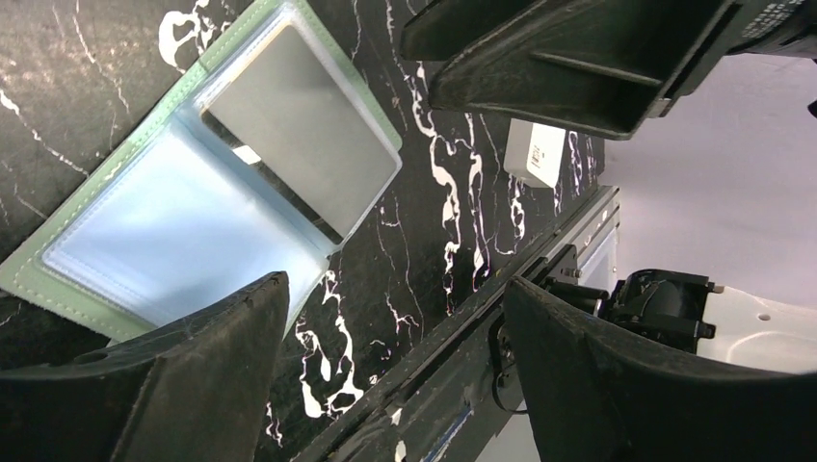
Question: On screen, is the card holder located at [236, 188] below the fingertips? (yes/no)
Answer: No

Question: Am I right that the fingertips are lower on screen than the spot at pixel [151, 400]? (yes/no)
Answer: No

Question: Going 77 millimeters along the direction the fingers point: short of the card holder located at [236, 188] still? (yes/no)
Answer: No

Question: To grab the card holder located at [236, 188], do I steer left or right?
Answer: Left

